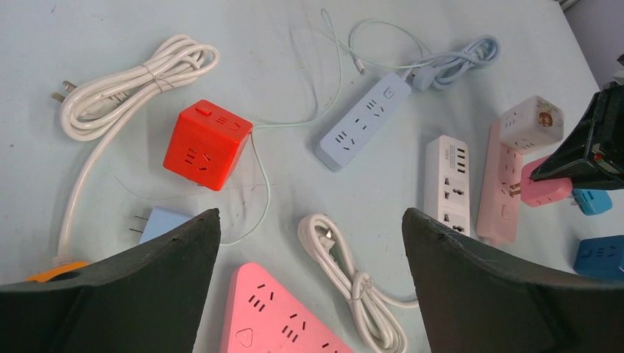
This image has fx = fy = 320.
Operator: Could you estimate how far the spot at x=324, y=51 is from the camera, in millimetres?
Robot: 455 millimetres
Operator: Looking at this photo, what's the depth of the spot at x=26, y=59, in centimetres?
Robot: 32.6 centimetres
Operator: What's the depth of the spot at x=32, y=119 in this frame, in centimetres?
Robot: 31.0 centimetres
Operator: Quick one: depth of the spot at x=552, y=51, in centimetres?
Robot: 64.6 centimetres
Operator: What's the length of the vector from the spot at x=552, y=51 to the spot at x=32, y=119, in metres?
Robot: 0.865 metres
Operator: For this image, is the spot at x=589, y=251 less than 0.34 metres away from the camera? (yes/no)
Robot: no
